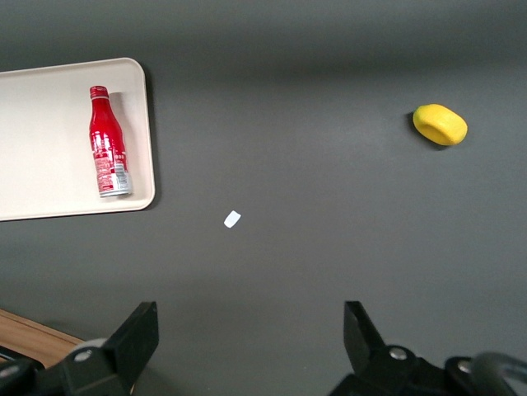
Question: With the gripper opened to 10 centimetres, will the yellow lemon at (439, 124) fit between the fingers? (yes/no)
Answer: Yes

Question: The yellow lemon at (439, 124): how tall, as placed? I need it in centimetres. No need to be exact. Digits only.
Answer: 5

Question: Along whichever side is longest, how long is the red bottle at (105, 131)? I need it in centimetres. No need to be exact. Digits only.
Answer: 19

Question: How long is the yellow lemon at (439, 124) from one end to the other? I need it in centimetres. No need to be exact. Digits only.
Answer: 8

